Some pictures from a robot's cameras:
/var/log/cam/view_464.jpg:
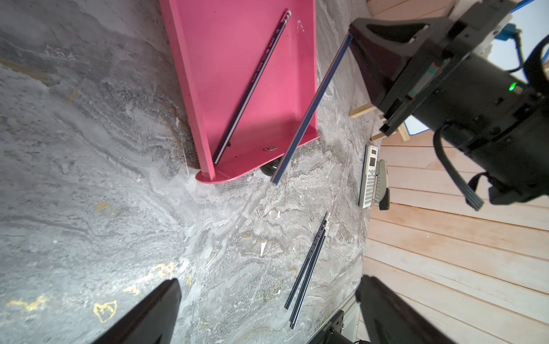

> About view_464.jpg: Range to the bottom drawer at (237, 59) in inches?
7.4
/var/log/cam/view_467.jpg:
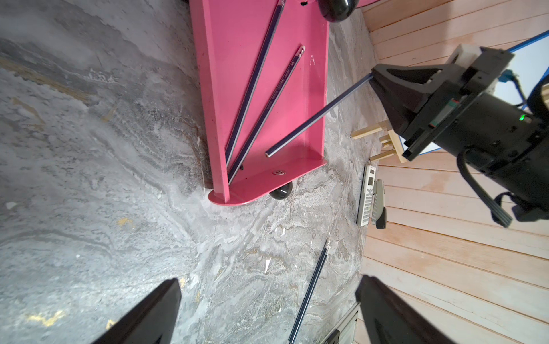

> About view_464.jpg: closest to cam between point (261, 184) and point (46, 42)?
point (46, 42)
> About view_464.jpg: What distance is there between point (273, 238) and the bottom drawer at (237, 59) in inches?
8.5
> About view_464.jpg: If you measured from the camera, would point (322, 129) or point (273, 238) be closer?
point (273, 238)
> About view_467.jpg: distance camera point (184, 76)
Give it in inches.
6.2
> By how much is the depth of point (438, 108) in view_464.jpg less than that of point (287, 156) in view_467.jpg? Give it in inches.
4.2
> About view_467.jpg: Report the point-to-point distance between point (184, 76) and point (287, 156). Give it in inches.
5.7
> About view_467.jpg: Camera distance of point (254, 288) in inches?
9.9
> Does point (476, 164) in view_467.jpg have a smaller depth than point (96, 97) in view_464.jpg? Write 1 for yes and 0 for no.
0
